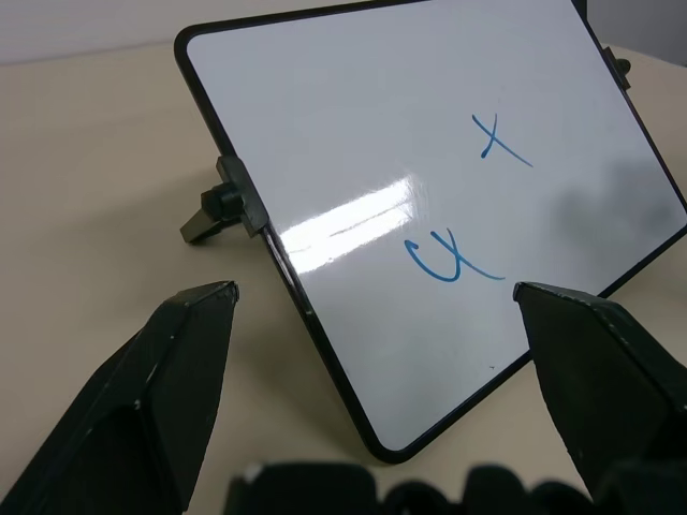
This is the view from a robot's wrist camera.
Is the spot at pixel x=537, y=330 more in the foreground than the spot at pixel x=296, y=149?
yes
From where the camera stands, is the spot at pixel x=657, y=479 or the spot at pixel x=491, y=355 closer? Answer in a sentence.
In the depth comparison of the spot at pixel x=657, y=479 and the spot at pixel x=491, y=355, the closer one is the spot at pixel x=657, y=479.
Does the spot at pixel x=601, y=167 or the spot at pixel x=468, y=422 sit farther from the camera? Answer in a sentence.
As for the spot at pixel x=601, y=167 and the spot at pixel x=468, y=422, the farther away is the spot at pixel x=601, y=167.
Estimate the real-world distance between the spot at pixel x=537, y=330 and the spot at pixel x=491, y=355. Use centimetres. Answer in a sentence.
As the crow flies, the spot at pixel x=537, y=330 to the spot at pixel x=491, y=355 is 10.7 centimetres.
Find the distance between the spot at pixel x=341, y=355 and the camera. Use centimetres. Answer in a sentence.
The depth of the spot at pixel x=341, y=355 is 16.9 centimetres.
